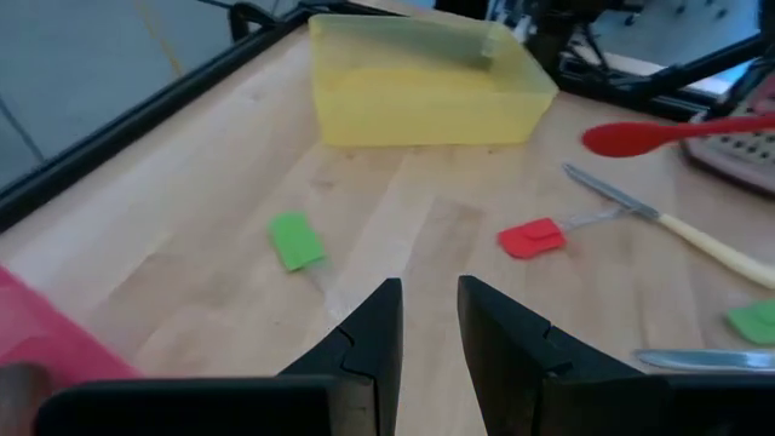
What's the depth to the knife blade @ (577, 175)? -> about 0.42 m
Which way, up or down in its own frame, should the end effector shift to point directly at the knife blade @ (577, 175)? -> down
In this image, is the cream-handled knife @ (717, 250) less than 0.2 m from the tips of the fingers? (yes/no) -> no
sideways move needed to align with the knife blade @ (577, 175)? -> 0.19 m to the right
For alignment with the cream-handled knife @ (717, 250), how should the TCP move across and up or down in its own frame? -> 0.29 m to the right; 0.09 m down
